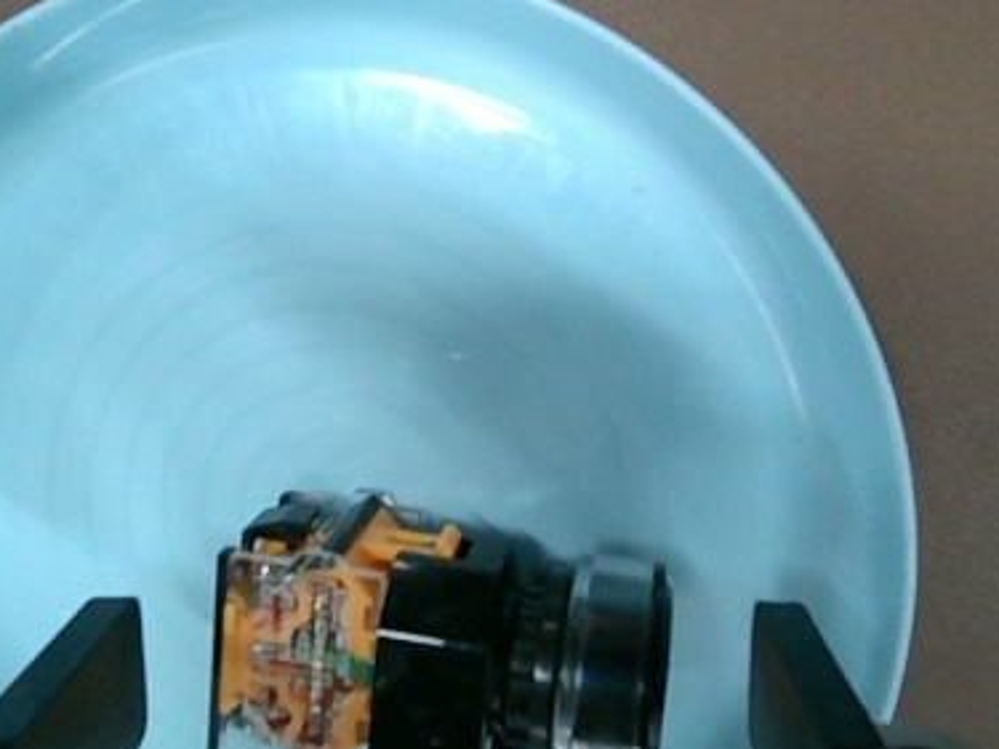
Along the gripper's pointing direction, the blue plate seen at (321, 230) lies ahead of the fingertips by 0.9 centimeters.
To center on the blue plate seen at (321, 230), the arm must translate left.
